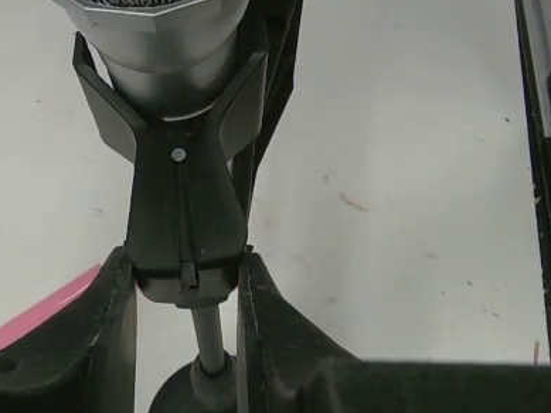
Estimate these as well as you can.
The point at (520, 67) is how far from the camera in cm? Leave out the unit. 62
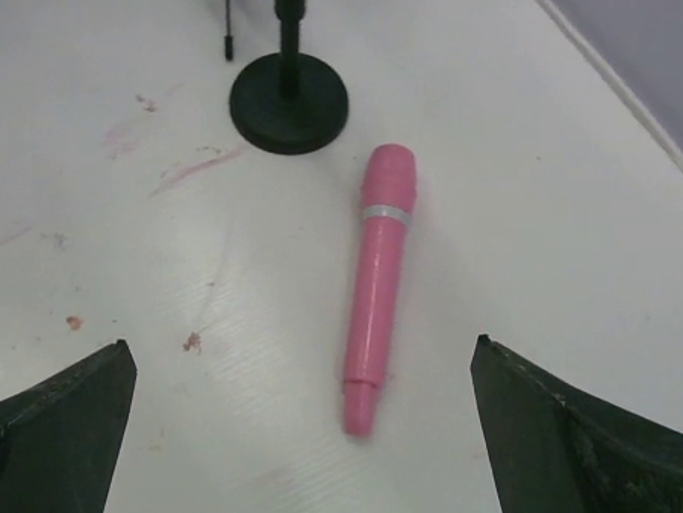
The point at (265, 477) is how far from the camera in cm? Leave out the unit. 41
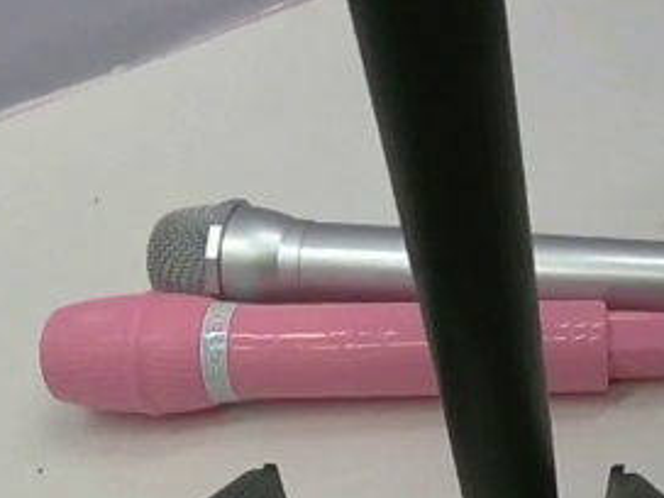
The point at (162, 428) is how far from the camera in cm? Leave out the unit. 36
